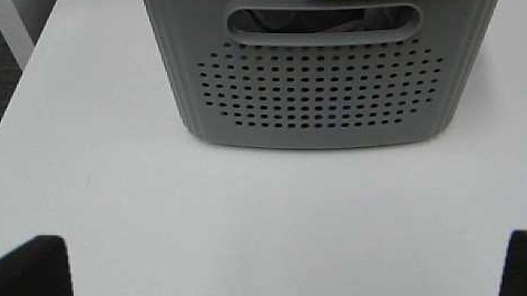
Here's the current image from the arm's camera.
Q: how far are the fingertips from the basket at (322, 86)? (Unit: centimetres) About 27.1 cm straight-line.
